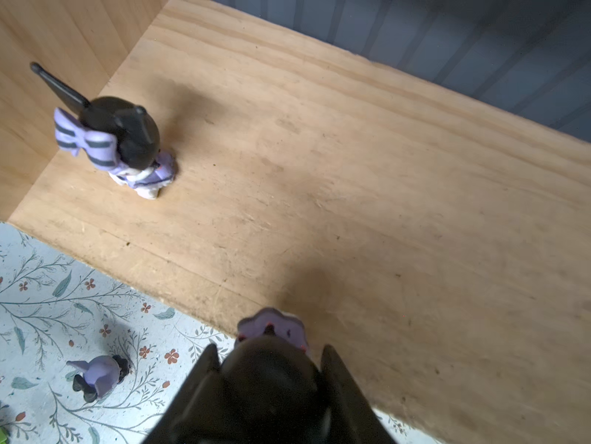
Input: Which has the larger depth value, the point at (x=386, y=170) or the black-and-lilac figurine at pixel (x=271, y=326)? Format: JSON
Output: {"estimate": "point at (x=386, y=170)"}
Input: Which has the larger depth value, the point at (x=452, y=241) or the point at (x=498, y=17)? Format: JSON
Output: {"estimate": "point at (x=498, y=17)"}
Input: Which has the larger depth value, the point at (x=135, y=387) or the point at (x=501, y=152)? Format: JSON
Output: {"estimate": "point at (x=135, y=387)"}
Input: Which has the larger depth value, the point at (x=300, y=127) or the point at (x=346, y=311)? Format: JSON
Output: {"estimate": "point at (x=300, y=127)"}
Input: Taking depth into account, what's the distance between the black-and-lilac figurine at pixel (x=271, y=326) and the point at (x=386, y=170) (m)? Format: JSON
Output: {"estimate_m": 0.116}
